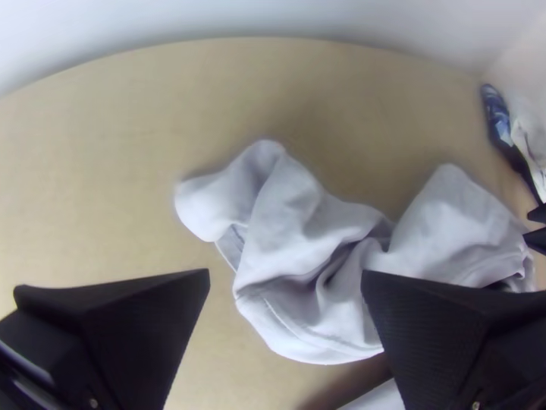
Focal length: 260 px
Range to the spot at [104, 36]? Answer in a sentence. The spot at [104, 36] has a depth from the camera of 34.7 cm.
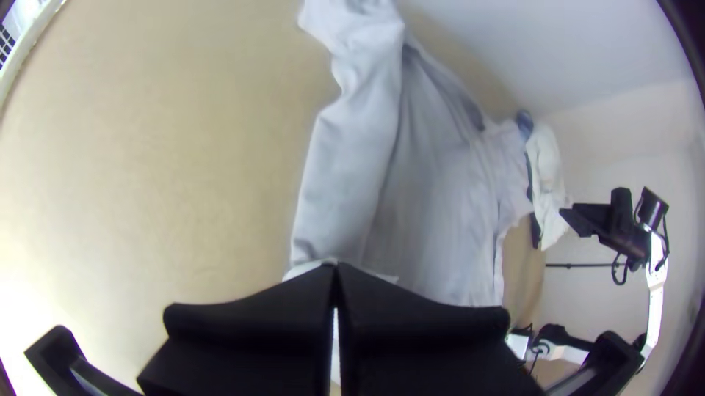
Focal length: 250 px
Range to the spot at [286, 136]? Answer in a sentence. The spot at [286, 136] has a depth from the camera of 22.2 cm.
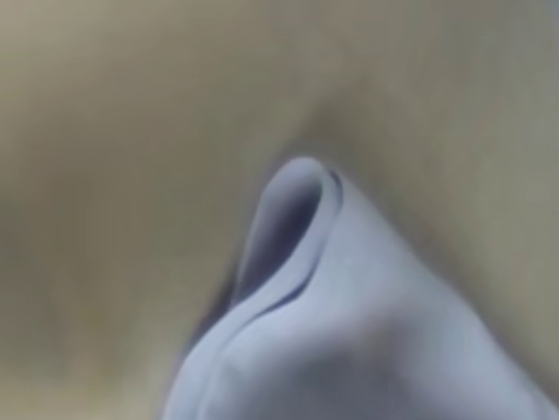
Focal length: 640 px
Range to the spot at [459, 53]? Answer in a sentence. The spot at [459, 53] has a depth from the camera of 24.0 cm.
